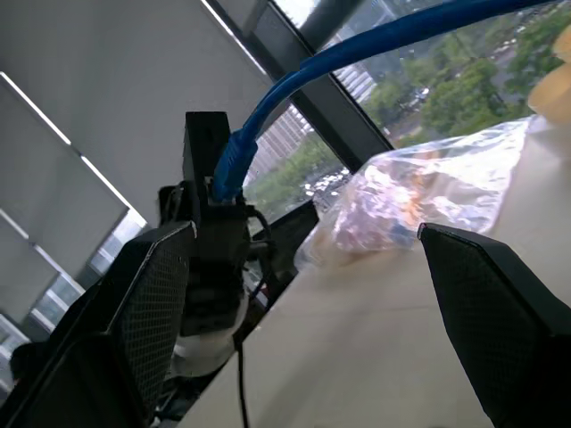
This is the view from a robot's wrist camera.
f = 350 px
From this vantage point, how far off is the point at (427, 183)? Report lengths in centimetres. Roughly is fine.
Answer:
That's 48 centimetres.
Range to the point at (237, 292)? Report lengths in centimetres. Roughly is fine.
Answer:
About 24 centimetres.
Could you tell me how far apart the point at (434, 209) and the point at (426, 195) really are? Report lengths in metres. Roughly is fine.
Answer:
Close to 0.03 metres.
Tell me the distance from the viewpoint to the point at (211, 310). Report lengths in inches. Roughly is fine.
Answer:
Around 9 inches.
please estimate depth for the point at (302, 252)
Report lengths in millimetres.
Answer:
Roughly 626 millimetres from the viewpoint.
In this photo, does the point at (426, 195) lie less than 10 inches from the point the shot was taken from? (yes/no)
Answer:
no
